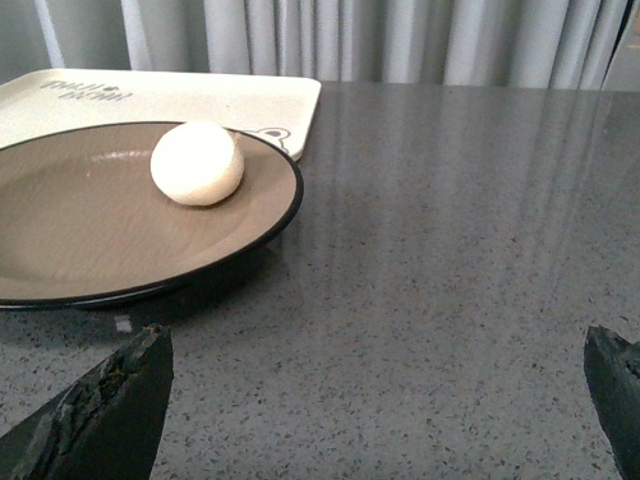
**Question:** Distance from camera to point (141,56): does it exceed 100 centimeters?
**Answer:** No.

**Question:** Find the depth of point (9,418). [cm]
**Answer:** 22 centimeters.

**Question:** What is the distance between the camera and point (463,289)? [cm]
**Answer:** 30 centimeters.

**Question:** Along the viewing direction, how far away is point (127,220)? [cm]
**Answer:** 33 centimeters.

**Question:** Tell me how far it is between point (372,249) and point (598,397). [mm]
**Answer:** 246 millimeters.

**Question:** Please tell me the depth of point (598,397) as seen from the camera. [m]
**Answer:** 0.10 meters.

